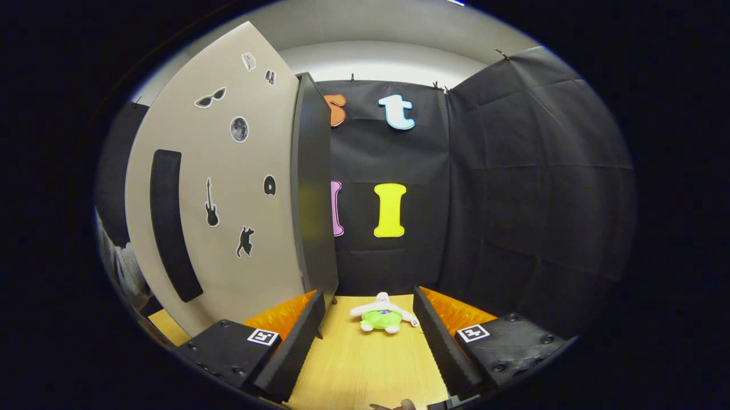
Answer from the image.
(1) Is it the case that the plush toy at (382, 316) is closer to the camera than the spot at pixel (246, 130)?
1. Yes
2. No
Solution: 2.
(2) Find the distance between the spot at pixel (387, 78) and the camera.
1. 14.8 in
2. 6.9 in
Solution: 1.
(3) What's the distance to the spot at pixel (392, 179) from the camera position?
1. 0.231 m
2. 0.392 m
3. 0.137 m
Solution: 2.
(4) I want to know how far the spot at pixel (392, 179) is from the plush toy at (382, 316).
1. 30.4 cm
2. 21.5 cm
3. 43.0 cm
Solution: 1.
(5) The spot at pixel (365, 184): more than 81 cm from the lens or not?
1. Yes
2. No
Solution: 2.
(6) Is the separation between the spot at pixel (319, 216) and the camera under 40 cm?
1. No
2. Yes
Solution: 2.
